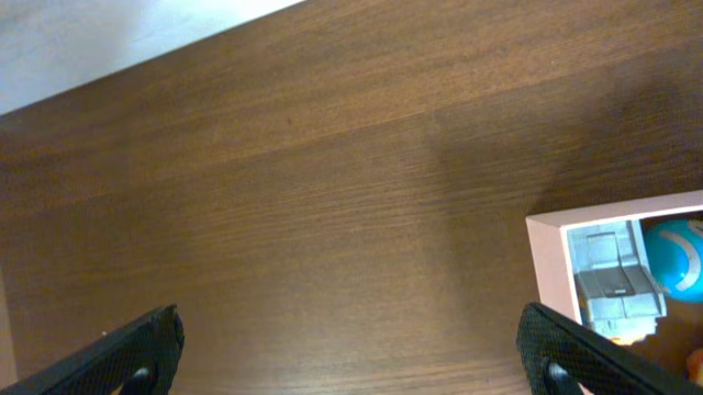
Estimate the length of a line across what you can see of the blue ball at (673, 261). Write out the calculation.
Actual size ≈ 5.5 cm
Opposite edges: (673, 221), (673, 297)
Size in pixels = 297 - 221 = 76 px
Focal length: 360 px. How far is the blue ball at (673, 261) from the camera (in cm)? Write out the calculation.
Depth = focal length × actual size / size in pixels = 360 × 5.5 / 76 = 26.1 cm
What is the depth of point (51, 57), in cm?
38.4
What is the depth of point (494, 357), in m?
0.33
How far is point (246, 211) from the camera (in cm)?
39.8
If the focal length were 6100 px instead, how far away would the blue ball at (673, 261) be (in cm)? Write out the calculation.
Depth = focal length × actual size / size in pixels = 6100 × 5.5 / 76 = 441.4 cm
